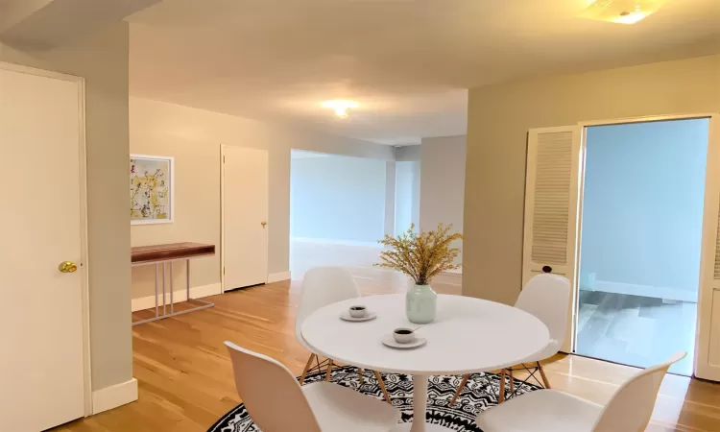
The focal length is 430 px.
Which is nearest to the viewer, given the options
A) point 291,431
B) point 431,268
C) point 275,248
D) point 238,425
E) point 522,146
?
point 291,431

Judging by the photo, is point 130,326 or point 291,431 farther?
point 130,326

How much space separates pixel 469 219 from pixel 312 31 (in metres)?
2.37

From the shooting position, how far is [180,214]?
5246 mm

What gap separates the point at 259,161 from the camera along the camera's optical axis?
618cm

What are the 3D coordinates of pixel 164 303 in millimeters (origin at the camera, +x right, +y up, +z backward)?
(-2154, -969, -4746)

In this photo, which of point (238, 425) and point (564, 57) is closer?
point (238, 425)

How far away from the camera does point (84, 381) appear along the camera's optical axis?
8.39 feet

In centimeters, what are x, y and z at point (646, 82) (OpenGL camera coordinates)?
(222, 104, -333)

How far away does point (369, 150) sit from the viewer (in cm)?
904

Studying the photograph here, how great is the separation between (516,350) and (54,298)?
2440mm

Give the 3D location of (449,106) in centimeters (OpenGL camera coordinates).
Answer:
(104, 127, -499)

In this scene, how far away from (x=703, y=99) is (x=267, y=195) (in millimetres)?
5069

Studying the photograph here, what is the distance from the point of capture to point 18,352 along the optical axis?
2293 mm

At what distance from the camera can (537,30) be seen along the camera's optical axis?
2.62 metres

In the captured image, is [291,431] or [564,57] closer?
[291,431]

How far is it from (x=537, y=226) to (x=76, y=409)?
3.62m

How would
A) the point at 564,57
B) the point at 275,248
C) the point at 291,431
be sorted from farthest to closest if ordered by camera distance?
the point at 275,248 → the point at 564,57 → the point at 291,431

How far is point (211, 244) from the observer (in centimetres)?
540

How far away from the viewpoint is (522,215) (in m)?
3.89

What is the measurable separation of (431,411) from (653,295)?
5.42 meters

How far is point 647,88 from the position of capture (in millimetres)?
3332

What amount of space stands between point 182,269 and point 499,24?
444cm
